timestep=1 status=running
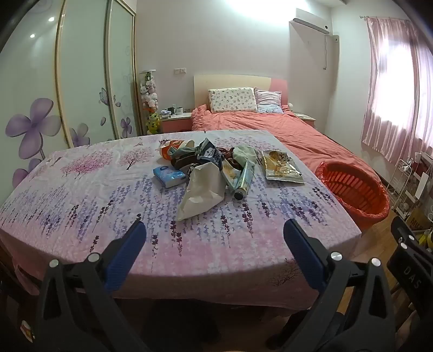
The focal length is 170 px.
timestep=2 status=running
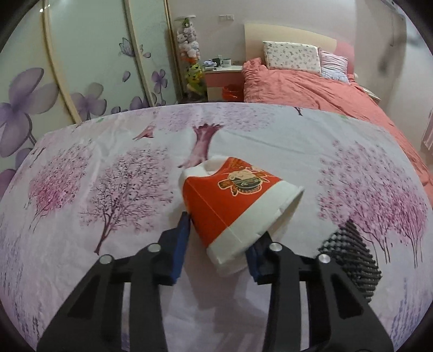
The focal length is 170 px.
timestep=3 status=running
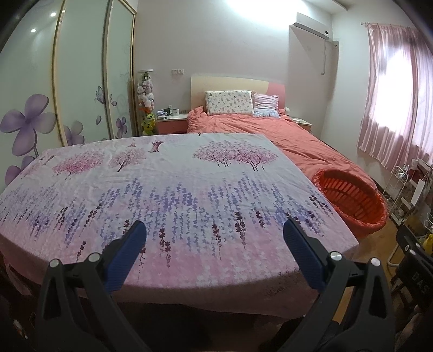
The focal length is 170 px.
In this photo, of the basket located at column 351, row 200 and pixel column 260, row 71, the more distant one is pixel column 260, row 71.
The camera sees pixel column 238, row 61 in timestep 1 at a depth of 205.4 centimetres.
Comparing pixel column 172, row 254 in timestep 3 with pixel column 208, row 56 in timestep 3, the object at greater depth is pixel column 208, row 56 in timestep 3.
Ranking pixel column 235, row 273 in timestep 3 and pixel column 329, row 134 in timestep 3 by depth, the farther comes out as pixel column 329, row 134 in timestep 3.
